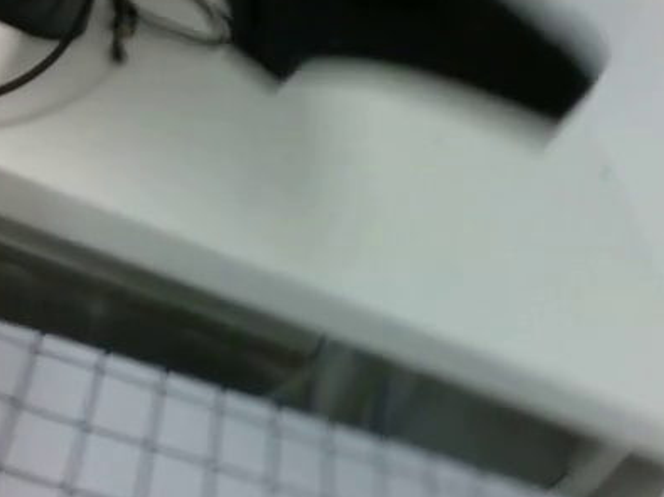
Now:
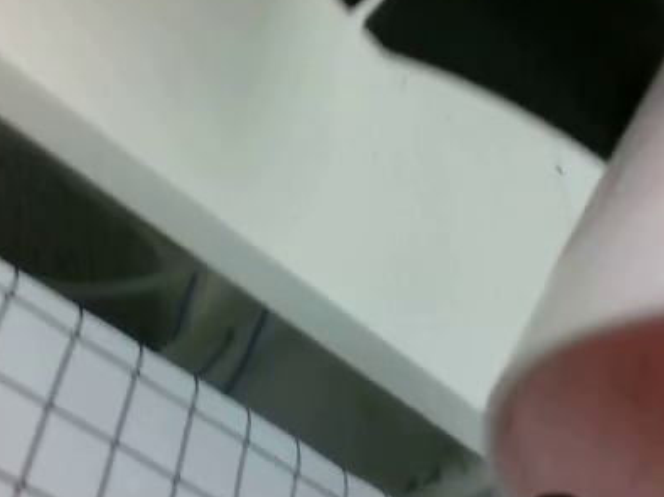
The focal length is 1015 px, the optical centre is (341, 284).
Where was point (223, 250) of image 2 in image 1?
[321, 317]
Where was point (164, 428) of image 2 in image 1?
[311, 469]
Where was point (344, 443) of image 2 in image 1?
[477, 463]
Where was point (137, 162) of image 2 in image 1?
[233, 264]
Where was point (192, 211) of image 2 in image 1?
[288, 292]
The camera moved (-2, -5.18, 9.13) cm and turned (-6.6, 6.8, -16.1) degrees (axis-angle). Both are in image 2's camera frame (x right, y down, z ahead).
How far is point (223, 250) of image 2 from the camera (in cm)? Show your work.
In image 1: (321, 317)
Lens distortion: small
Without the rotation = (321, 317) rotated by (6.6, -6.8, 16.1) degrees = (209, 177)
Shift in y = 177 − 250 = -73 px
Pixels from centre = 177 − 284 = -107 px
Depth = (focal length × move down − pixels from centre × move ahead) ÷ shift = (1015 × (-5.18) − (-107) × 9.13) ÷ (-73) = (-5257.7 − (-976.91)) ÷ (-73) = -4280.79 ÷ (-73) = 58.6 cm
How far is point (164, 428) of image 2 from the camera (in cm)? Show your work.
In image 1: (311, 469)
Lens distortion: small
Without the rotation = (311, 469) rotated by (6.6, -6.8, 16.1) degrees = (158, 321)
Shift in y = 321 − 428 = -107 px
Pixels from centre = 321 − 284 = 37 px
Depth = (focal length × move down − pixels from centre × move ahead) ÷ shift = (1015 × (-5.18) − 37 × 9.13) ÷ (-107) = (-5257.7 − 337.81) ÷ (-107) = -5595.51 ÷ (-107) = 52.3 cm
